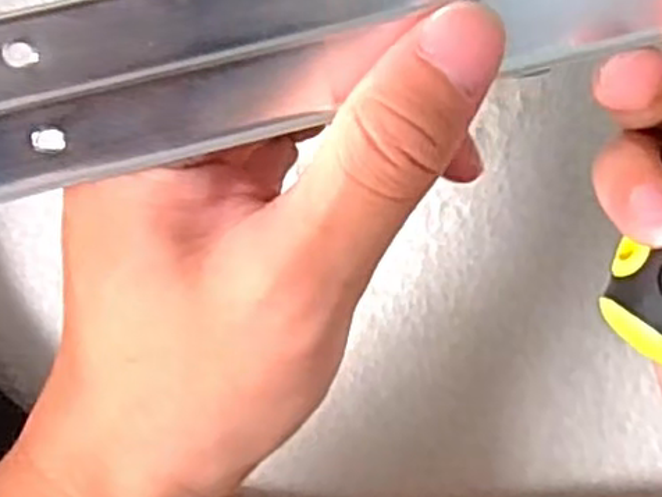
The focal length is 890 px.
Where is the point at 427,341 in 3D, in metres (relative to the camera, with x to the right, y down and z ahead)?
(0.033, 0.032, 0.328)

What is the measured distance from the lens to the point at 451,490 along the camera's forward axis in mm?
337

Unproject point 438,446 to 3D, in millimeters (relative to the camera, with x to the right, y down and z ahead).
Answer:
(38, 70, 333)

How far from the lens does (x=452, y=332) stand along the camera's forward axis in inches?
12.86

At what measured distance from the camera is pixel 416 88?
0.498 ft

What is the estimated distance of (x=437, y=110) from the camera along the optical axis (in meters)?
0.15

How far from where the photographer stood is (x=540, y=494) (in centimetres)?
33.2

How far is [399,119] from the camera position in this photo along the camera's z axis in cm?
15.0

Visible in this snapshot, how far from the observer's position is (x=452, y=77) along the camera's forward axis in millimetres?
154

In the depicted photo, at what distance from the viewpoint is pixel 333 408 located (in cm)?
33.3

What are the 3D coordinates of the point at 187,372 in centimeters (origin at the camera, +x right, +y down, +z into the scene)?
(-2.6, 2.2, 16.2)

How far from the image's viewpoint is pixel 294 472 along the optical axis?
1.111 feet
